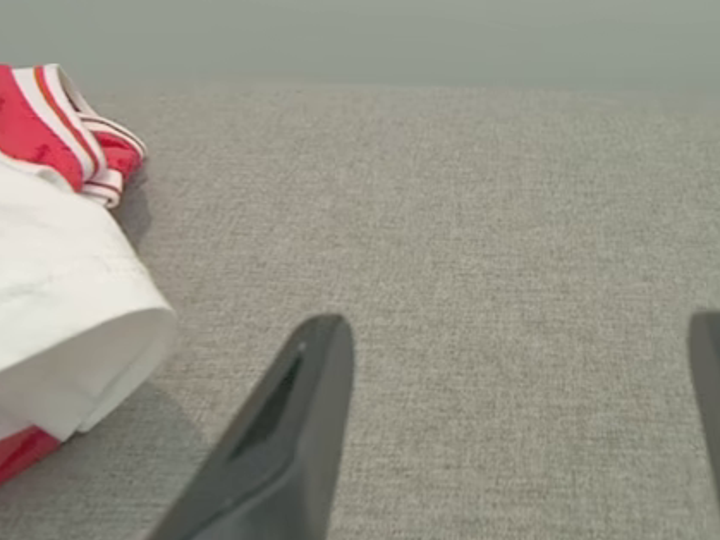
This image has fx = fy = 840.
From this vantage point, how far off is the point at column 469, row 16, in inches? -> Estimated at 27.1in.
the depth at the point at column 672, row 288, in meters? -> The point at column 672, row 288 sits about 0.263m away.
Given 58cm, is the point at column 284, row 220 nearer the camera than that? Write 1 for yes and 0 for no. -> 1
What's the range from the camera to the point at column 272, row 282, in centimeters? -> Roughly 29.1cm.
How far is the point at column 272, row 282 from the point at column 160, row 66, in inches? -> Approximately 20.8in.
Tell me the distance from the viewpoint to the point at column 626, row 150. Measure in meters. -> Estimated at 0.356m.
